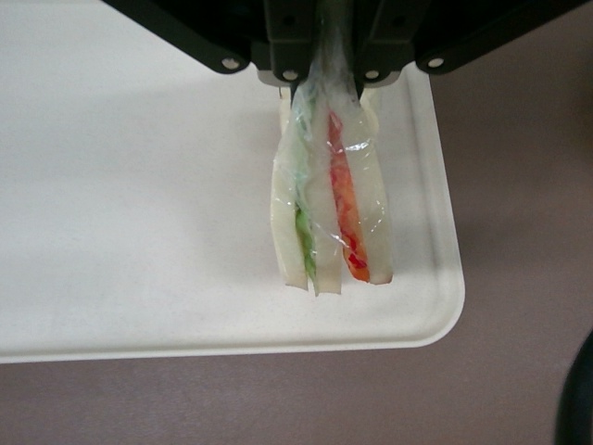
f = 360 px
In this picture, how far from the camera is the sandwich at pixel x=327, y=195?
About 13.8 cm.

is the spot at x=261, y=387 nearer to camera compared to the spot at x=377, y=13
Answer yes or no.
No.

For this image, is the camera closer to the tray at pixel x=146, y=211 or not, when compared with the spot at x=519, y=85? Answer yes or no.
Yes.

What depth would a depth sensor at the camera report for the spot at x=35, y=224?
About 21.4 cm.

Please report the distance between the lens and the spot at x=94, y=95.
About 23.9 cm.

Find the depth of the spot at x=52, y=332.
About 19.7 cm.

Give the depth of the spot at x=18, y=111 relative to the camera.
About 23.4 cm.

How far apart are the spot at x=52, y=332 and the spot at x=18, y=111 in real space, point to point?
About 14.5 cm.

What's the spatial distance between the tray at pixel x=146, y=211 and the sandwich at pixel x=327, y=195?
About 13.0 cm.

